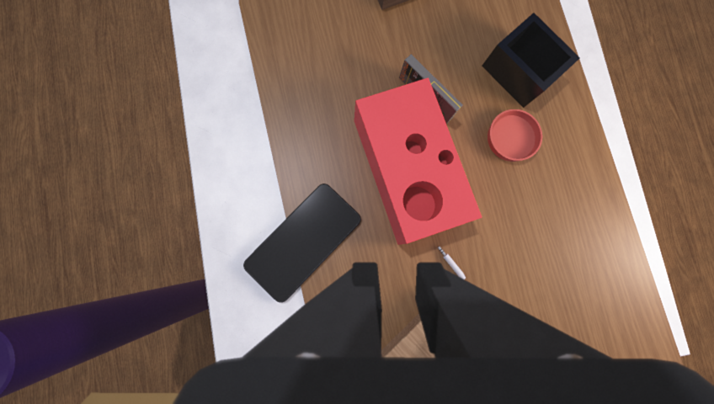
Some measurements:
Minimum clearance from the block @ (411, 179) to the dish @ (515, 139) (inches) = 2.7
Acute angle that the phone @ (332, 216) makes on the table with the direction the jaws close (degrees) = 47
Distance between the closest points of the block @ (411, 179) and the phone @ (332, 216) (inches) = 1.3
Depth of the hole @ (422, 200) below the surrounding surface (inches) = 1.4
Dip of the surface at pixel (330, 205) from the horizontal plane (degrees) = 0
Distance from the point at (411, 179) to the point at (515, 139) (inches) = 7.1
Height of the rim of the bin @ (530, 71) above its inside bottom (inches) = 1.7
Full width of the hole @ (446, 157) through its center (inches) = 0.7
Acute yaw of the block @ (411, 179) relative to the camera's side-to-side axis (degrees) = 71
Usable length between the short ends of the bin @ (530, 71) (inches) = 2.5
